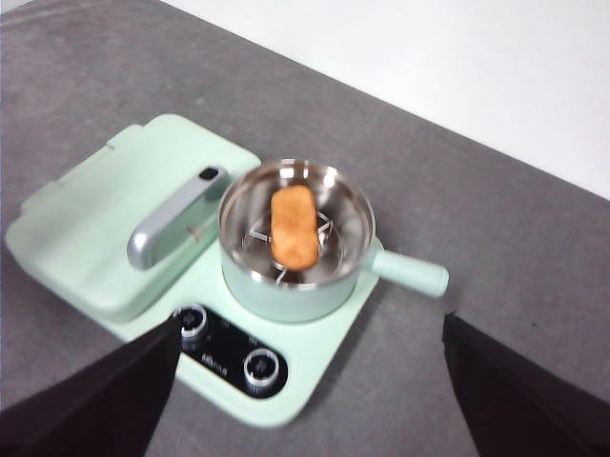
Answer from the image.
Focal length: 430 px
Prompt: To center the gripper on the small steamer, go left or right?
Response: right

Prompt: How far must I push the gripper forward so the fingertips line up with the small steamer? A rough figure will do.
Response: 340 millimeters

